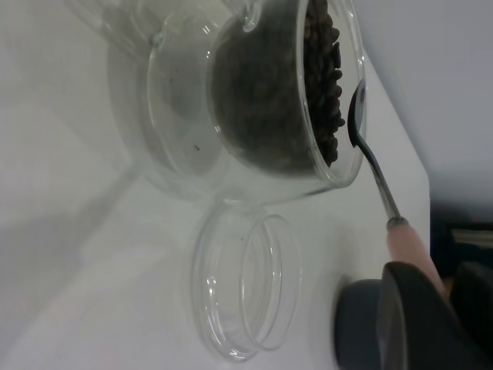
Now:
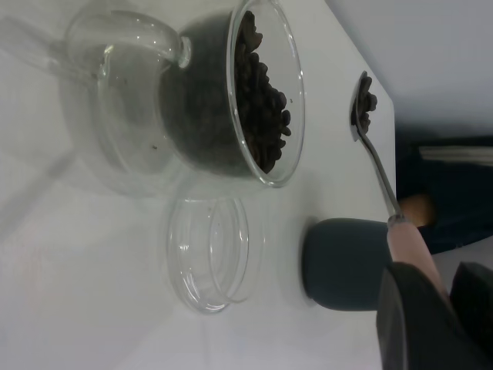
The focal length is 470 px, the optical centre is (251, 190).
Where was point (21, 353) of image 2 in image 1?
[14, 352]
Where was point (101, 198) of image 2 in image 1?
[133, 190]
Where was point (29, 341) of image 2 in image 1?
[25, 339]
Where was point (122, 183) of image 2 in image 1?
[158, 180]
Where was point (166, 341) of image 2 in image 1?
out of view
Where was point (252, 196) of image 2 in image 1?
[290, 233]
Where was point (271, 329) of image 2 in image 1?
out of view
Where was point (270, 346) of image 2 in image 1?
out of view
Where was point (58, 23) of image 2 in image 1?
out of view
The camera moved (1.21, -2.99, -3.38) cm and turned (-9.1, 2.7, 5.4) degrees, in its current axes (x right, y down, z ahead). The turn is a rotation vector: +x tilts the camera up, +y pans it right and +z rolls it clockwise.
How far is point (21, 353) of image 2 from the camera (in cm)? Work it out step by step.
Same point in image 1: (14, 352)
Lens distortion: small
With the camera's turn undone = (14, 352) rotated by (9.1, -2.7, -5.4) degrees = (10, 297)
Shift in y = 297 - 353 = -56 px
Pixels from centre = 297 - 190 = 107 px
Depth = (focal length · move down - pixels from centre · move ahead) / shift = (470 · (-2.99) - 107 · (-3.38)) / (-56) = (-1405.3 - (-361.66)) / (-56) = -1043.64 / (-56) = 18.6 cm
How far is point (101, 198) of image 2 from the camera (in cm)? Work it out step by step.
Same point in image 1: (133, 190)
Lens distortion: small
With the camera's turn undone = (133, 190) rotated by (9.1, -2.7, -5.4) degrees = (105, 127)
Shift in y = 127 - 198 = -71 px
Pixels from centre = 127 - 190 = -63 px
Depth = (focal length · move down - pixels from centre · move ahead) / shift = (470 · (-2.99) - (-63) · (-3.38)) / (-71) = (-1405.3 - 212.94) / (-71) = -1618.24 / (-71) = 22.8 cm
